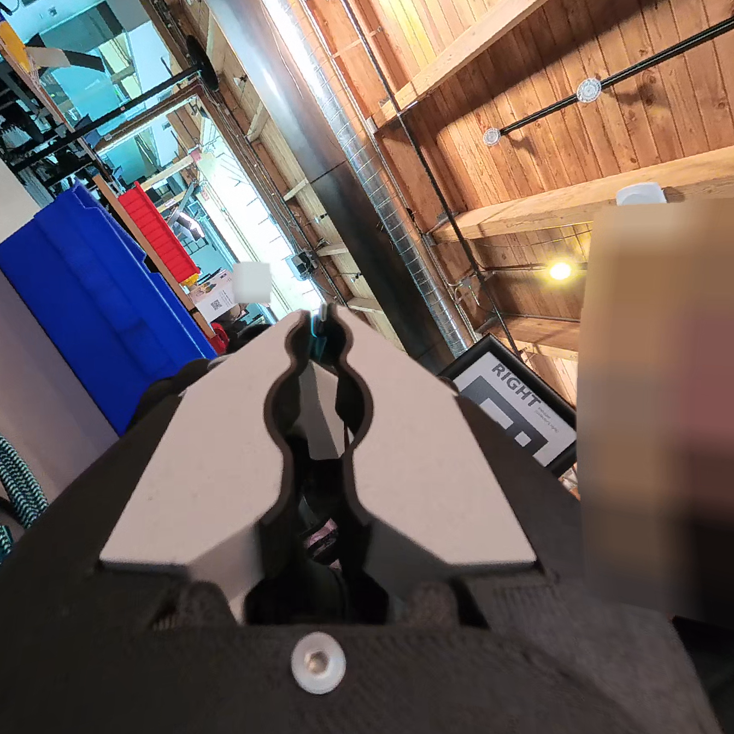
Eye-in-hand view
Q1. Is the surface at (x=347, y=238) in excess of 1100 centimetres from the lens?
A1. no

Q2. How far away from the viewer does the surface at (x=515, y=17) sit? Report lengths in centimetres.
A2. 247.9 centimetres

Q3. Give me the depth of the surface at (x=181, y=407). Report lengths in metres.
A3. 0.088 metres

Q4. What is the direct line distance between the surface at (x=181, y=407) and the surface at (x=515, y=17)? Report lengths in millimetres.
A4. 3188 millimetres

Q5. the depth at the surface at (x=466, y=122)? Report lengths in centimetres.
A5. 378.3 centimetres

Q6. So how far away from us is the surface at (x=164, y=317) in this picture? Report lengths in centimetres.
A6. 37.5 centimetres

